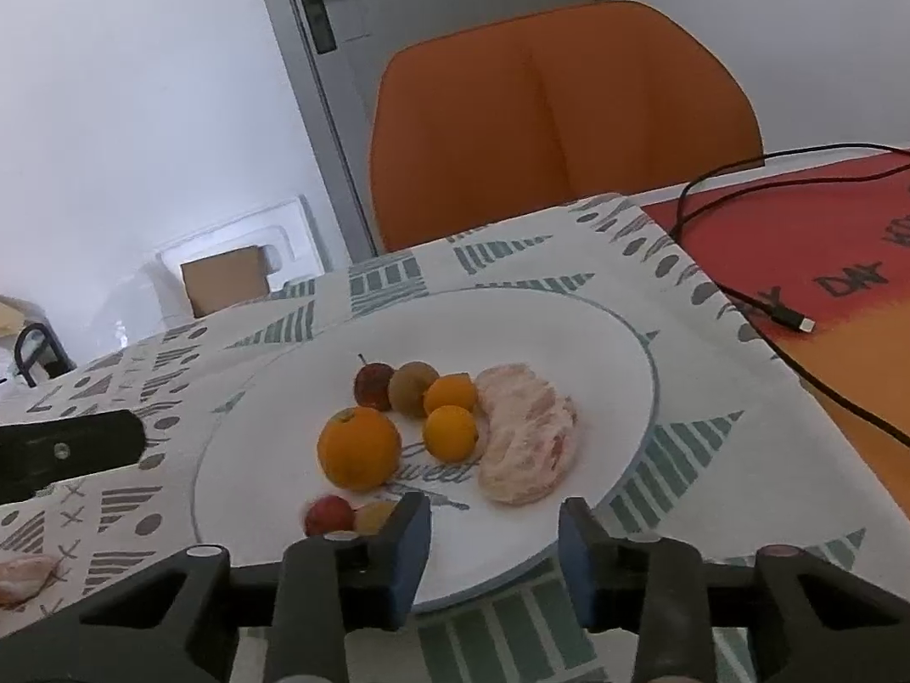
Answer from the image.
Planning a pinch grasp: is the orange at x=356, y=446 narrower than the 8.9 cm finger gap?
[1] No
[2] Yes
2
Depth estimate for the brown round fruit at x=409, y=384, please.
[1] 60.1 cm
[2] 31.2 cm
2
